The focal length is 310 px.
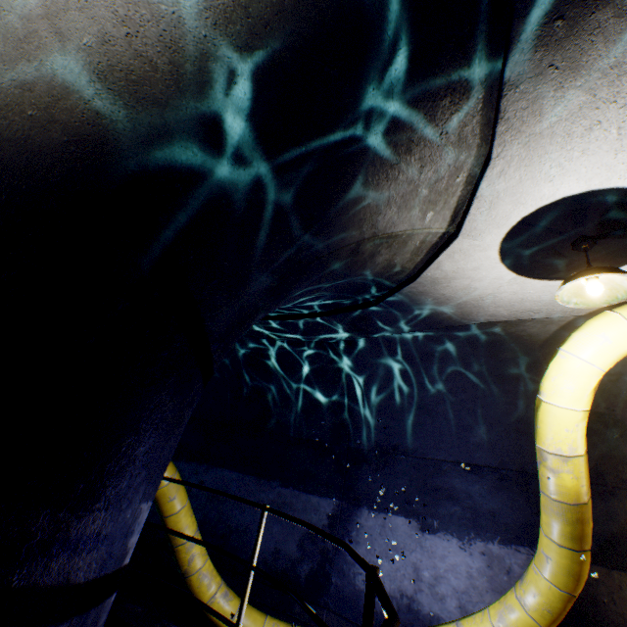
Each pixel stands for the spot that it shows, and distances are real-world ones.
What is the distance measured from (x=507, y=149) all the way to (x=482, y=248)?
99cm

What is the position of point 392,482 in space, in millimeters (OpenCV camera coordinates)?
(1384, 2965, 5500)

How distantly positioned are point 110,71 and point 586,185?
9.56 feet

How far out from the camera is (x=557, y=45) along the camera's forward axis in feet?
5.16

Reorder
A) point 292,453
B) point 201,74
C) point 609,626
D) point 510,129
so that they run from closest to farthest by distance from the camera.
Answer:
point 201,74 < point 510,129 < point 609,626 < point 292,453

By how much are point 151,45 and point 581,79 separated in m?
2.18

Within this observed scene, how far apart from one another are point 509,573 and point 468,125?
527 centimetres

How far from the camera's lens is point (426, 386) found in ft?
17.2

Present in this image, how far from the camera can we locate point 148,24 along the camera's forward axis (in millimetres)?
1390

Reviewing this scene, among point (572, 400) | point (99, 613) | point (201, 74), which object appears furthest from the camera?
point (572, 400)

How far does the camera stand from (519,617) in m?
3.39

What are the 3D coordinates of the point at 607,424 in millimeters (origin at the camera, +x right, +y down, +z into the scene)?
(3841, 1451, 4090)

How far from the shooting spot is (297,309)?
4.73 meters

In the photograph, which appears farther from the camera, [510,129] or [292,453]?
[292,453]

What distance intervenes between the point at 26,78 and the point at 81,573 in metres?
2.22

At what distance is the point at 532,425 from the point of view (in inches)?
173

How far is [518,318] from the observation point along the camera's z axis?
3781 millimetres

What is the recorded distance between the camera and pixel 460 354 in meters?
4.66

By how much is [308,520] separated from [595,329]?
5551 millimetres

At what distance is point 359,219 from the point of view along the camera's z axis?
2.52 metres

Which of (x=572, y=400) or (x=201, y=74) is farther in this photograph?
(x=572, y=400)

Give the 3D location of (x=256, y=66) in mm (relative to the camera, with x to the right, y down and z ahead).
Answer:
(-287, -1240, 1571)
